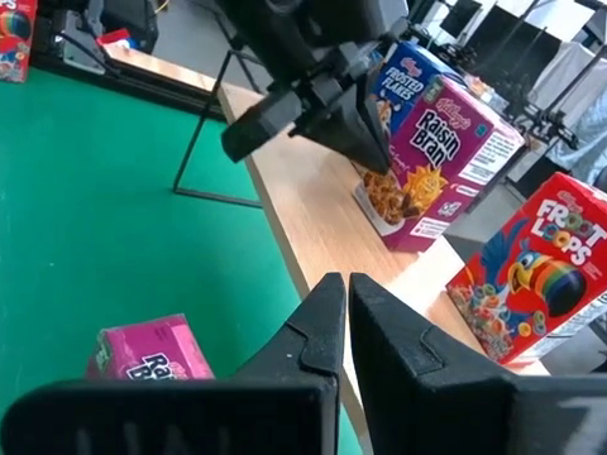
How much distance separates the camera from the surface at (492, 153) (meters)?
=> About 0.285 meters
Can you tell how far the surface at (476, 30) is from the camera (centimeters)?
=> About 386.1 centimeters
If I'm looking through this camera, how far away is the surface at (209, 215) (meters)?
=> About 0.491 meters
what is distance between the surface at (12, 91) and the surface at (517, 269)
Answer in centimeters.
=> About 56.0 centimeters
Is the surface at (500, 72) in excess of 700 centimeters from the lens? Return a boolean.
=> False
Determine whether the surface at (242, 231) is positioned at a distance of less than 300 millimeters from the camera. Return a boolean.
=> False
